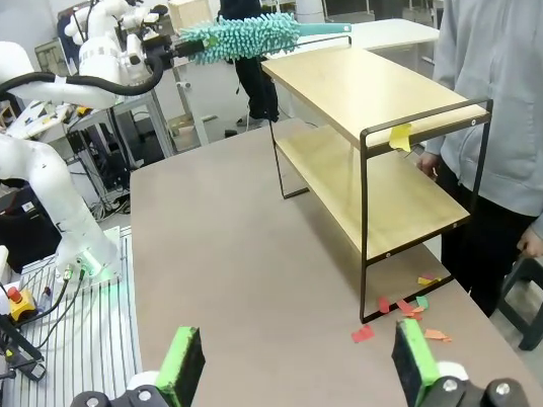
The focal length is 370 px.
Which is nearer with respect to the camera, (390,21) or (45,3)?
(390,21)

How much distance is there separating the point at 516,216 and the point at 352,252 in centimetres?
40.9

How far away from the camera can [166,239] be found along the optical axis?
85.5 cm

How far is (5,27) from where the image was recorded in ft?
14.540

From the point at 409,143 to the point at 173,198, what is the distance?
0.724m

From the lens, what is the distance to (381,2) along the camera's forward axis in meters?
4.093

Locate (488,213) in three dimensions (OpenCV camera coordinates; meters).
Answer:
(0.513, 0.018, 0.758)

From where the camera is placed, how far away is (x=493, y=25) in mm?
570

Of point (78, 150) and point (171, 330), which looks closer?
point (171, 330)

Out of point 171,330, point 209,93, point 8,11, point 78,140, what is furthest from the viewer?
point 8,11

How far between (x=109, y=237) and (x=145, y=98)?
140.1cm

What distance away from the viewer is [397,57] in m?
2.595

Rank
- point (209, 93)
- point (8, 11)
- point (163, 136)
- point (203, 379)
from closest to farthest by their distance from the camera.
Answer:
1. point (203, 379)
2. point (163, 136)
3. point (209, 93)
4. point (8, 11)

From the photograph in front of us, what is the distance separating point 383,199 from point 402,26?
205.0 cm

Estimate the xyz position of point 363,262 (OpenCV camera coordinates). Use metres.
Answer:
(0.129, 0.083, 0.497)

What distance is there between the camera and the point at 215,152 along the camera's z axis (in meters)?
1.139

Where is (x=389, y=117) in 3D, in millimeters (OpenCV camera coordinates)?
(145, -106, 427)

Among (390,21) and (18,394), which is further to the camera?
(390,21)

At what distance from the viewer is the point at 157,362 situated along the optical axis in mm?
595

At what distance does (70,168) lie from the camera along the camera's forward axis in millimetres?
2297

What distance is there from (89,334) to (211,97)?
3.203 metres

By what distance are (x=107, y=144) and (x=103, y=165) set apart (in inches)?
7.67

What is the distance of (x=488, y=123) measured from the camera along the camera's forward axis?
424 millimetres
